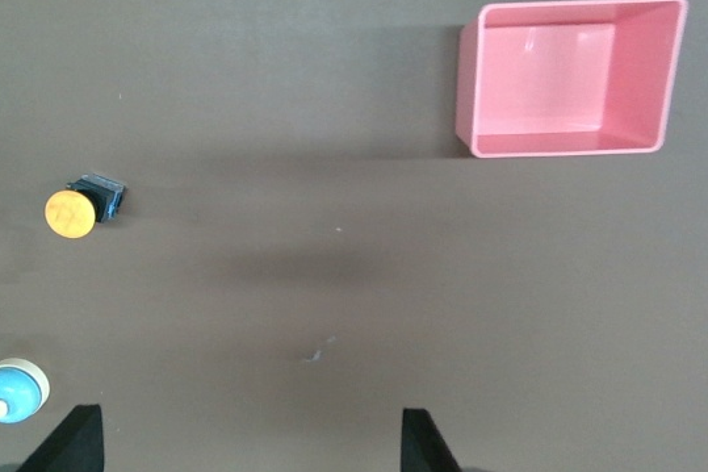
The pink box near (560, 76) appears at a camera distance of 17.1 in.
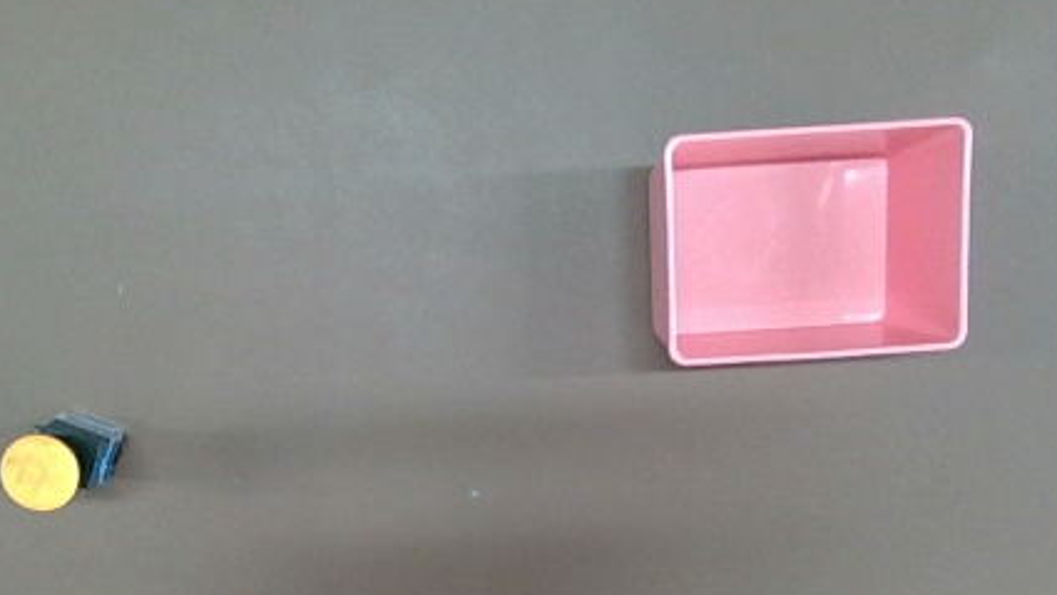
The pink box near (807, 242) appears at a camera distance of 20.7 in.
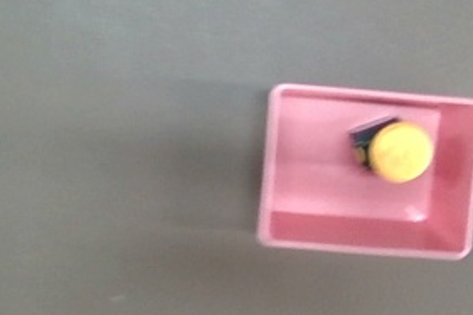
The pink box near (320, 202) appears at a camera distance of 19.8 in.
